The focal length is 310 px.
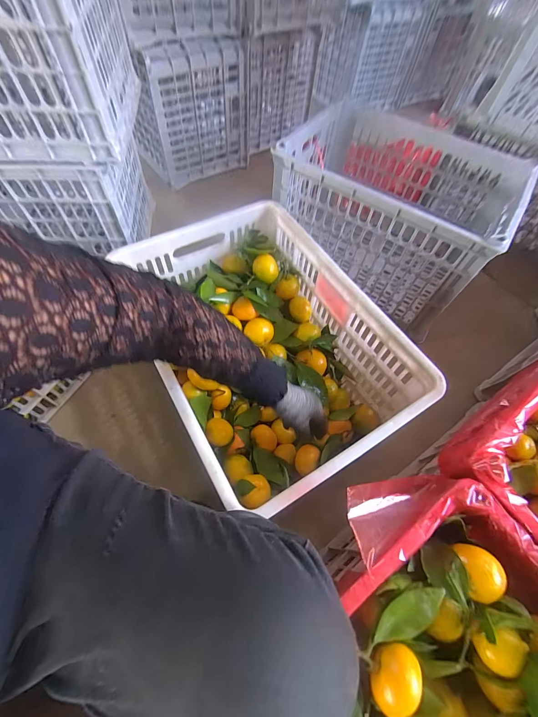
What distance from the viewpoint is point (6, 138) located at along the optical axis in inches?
22.18

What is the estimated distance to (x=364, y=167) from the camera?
93.8 centimetres

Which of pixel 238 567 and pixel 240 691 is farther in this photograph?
pixel 238 567

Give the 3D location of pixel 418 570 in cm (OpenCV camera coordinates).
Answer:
(15.7, 22.3, 32.8)

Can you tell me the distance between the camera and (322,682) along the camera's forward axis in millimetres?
173

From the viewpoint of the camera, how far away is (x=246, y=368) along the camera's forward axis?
0.394 m

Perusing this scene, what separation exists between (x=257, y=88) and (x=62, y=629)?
1395 mm

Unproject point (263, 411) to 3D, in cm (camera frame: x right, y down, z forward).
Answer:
(-1.1, 11.0, 64.1)

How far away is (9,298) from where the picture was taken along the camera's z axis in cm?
14.4

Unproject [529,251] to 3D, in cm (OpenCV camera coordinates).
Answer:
(87.8, -36.2, 105.3)

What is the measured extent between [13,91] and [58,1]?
15.9 centimetres

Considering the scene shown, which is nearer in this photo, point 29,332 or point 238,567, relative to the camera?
point 29,332

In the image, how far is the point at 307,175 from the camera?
676 millimetres

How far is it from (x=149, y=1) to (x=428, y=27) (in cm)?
131.4

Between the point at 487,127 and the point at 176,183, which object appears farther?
the point at 176,183

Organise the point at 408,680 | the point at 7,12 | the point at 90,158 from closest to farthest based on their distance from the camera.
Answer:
the point at 408,680 → the point at 7,12 → the point at 90,158

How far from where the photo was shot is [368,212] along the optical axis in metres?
0.660

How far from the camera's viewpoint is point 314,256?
0.584 m

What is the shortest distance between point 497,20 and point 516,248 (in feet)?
3.935

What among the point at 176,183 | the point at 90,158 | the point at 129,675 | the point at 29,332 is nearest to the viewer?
the point at 29,332

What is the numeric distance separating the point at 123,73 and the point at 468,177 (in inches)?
33.73

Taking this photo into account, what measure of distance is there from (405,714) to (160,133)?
1.303m

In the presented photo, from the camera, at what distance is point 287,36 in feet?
3.146
